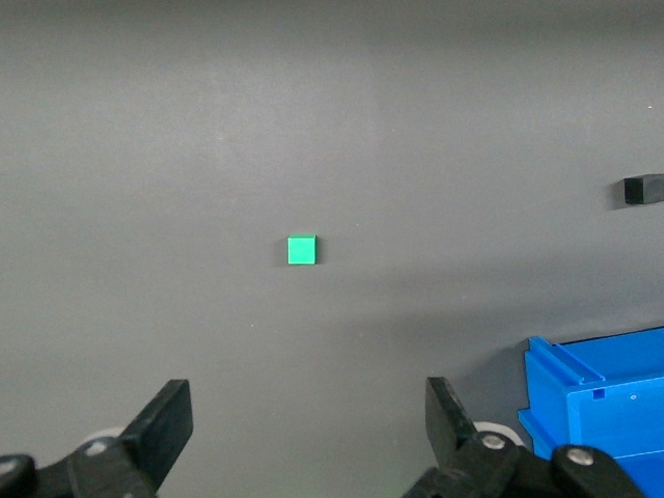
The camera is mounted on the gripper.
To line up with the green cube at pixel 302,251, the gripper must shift left.
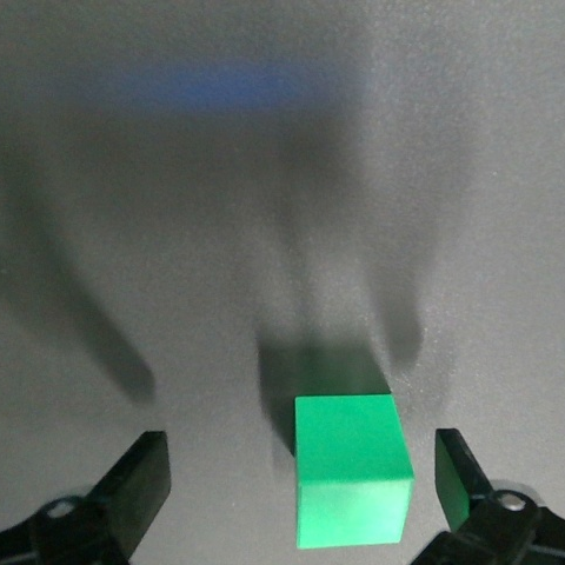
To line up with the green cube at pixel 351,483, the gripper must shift right.
